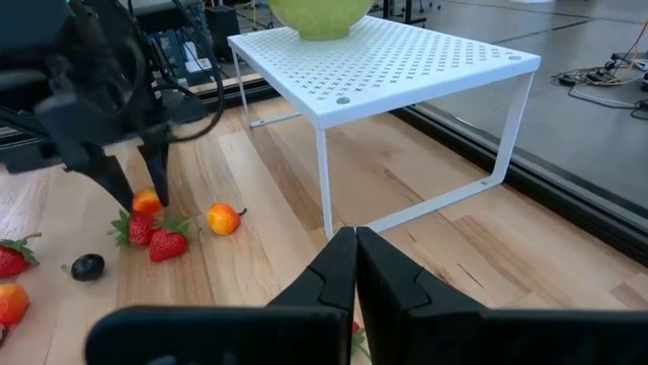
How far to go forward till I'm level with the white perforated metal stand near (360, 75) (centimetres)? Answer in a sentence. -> Only counting the approach direction, the white perforated metal stand near (360, 75) is forward of the fingertip plane by 20 centimetres.
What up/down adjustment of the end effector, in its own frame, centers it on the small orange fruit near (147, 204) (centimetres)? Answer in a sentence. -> The TCP, moving up or down in the tool frame to center on the small orange fruit near (147, 204), needs to go 9 centimetres down.
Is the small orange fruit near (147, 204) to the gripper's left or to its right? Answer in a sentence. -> To bring the tool in line with the small orange fruit near (147, 204), nudge it left.
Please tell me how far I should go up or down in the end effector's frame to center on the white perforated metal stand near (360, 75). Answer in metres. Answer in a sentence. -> In the gripper's own frame, the vertical correction needed to align with the white perforated metal stand near (360, 75) is 0.04 metres up.
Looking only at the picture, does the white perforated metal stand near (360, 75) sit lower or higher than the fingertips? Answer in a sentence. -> The white perforated metal stand near (360, 75) is higher in the picture.
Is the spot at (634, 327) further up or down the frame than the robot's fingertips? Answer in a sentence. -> In the frame, the spot at (634, 327) appears further down.
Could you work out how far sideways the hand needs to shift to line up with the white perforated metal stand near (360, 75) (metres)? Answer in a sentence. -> For the fingers to line up with the white perforated metal stand near (360, 75), the hand should shift 0.02 metres to the right.
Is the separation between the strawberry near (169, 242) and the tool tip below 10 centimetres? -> nope
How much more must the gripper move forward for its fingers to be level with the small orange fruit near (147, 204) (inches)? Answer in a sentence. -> Moving straight along its axis, the tool tip reaches the level of the small orange fruit near (147, 204) after 9 inches.
